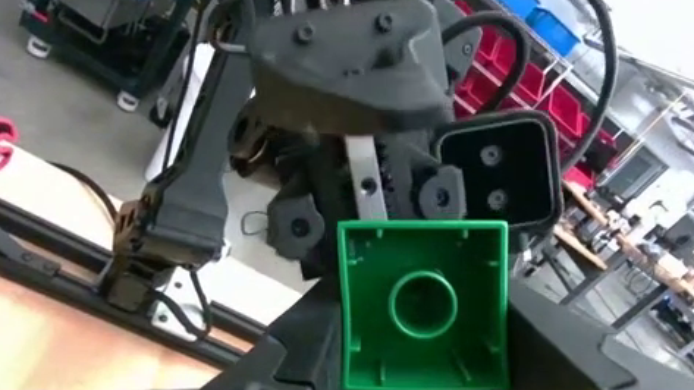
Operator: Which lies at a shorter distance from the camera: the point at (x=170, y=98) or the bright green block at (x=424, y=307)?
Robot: The bright green block at (x=424, y=307).
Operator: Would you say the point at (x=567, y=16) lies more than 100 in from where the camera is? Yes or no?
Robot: Yes.
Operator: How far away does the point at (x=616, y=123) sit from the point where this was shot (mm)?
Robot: 4469 mm.
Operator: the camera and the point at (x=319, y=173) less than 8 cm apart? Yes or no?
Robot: No.
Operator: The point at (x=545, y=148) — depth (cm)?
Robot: 18.9 cm.
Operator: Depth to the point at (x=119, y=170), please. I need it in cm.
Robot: 205.0 cm.
